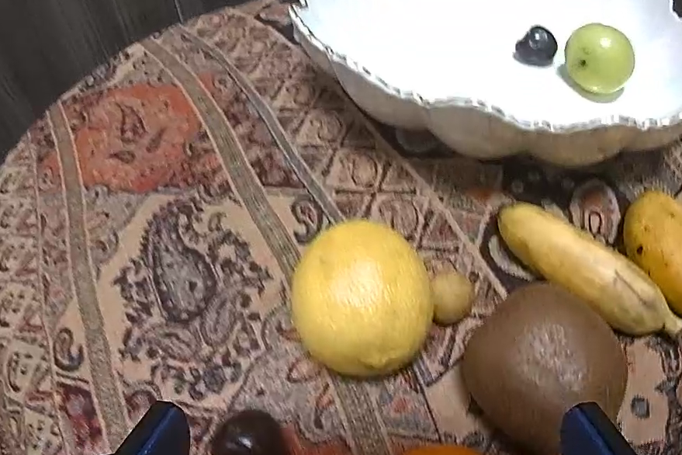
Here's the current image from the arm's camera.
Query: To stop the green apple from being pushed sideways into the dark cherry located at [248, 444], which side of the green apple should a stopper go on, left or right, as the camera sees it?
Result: left
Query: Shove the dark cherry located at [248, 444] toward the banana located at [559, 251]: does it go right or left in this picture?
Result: right
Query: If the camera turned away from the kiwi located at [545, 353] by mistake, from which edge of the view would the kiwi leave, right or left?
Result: right
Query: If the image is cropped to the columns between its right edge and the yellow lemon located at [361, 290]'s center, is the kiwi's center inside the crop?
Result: yes
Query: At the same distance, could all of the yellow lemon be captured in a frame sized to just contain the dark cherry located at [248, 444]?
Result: no
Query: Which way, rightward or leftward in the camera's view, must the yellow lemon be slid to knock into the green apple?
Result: rightward
